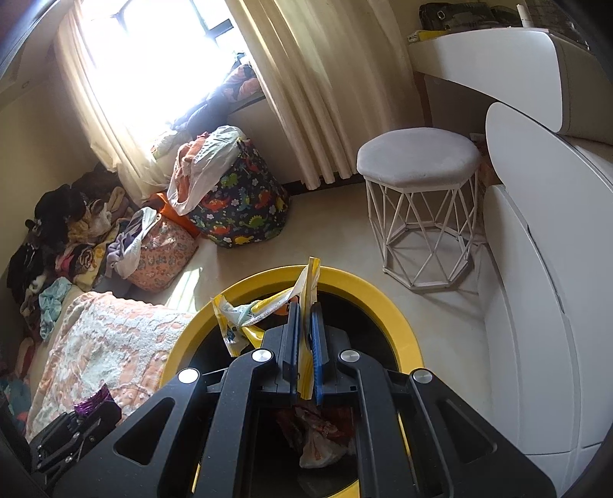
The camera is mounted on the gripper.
**what is distance of the yellow wrapper seen at (245, 310) to the camera
(Unit: mm)**
about 156 mm

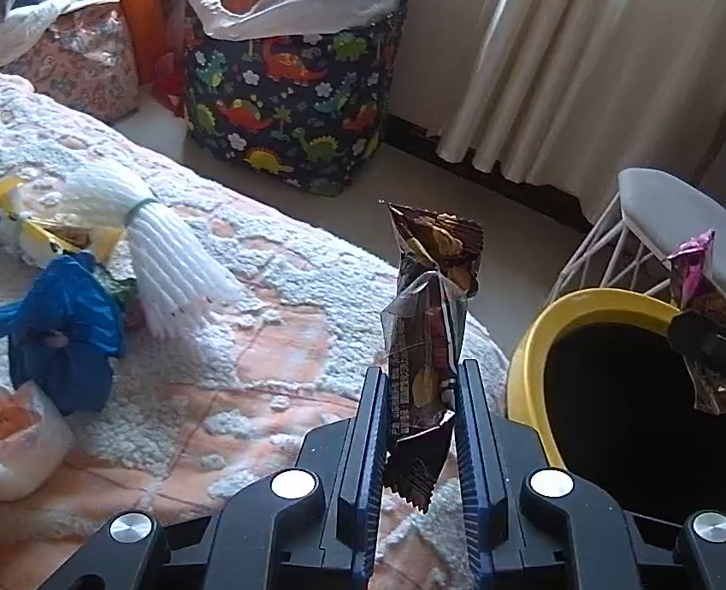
**what is distance of the spot at pixel (278, 342) to the camera
(Unit: mm)**
about 308 mm

